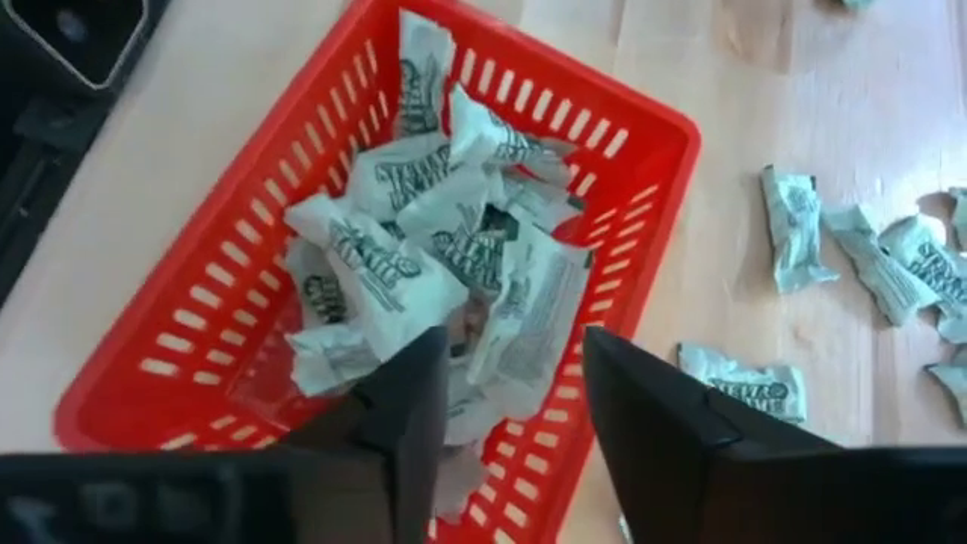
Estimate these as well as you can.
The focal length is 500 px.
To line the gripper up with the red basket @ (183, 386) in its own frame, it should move 9 cm left and 2 cm down.
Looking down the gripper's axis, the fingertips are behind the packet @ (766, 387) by 6 cm.
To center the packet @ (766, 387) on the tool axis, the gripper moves 10 cm right and 5 cm down.
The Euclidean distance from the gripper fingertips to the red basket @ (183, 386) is 10 cm.
